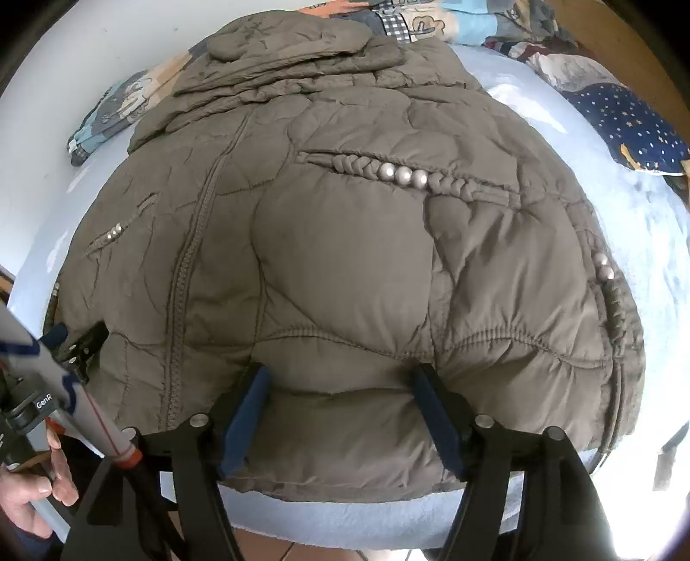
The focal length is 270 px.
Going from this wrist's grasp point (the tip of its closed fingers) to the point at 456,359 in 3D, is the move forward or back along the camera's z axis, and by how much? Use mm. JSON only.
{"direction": "back", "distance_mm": 22}

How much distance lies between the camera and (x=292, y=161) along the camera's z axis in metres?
0.154

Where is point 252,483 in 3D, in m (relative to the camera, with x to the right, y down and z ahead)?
(-0.044, 0.094, 0.104)

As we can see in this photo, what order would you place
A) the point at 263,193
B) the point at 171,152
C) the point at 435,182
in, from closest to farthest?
the point at 435,182, the point at 263,193, the point at 171,152

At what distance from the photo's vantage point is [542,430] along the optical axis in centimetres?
8.0

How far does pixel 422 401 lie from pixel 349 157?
13.5 cm

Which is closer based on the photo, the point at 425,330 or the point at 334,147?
the point at 425,330

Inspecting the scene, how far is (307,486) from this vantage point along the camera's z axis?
101 mm

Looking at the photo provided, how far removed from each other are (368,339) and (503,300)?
0.065 m

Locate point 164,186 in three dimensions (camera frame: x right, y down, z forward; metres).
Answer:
(-0.168, -0.107, 0.196)

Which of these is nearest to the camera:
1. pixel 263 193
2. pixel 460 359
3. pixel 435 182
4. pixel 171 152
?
pixel 460 359

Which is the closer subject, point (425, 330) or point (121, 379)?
point (425, 330)

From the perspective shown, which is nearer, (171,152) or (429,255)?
(429,255)

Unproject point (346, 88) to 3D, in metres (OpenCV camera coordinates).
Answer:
(0.006, -0.224, 0.218)

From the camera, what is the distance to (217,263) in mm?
140

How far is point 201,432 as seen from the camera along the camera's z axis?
0.217 feet

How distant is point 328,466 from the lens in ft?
0.323

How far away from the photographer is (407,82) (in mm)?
215

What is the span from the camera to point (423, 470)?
95 mm

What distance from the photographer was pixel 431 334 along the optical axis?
0.368 ft

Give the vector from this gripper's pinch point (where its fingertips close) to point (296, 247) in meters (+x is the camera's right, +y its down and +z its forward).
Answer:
(-0.023, -0.062, 0.001)

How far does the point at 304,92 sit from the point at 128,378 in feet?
1.077

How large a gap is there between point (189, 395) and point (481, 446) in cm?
13.9

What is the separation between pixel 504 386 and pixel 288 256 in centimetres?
11.8

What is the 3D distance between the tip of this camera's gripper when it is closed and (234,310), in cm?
6.3

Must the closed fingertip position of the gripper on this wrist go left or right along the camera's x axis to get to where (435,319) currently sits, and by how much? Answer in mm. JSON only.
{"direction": "right", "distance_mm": 42}

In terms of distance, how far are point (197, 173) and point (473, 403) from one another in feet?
0.815
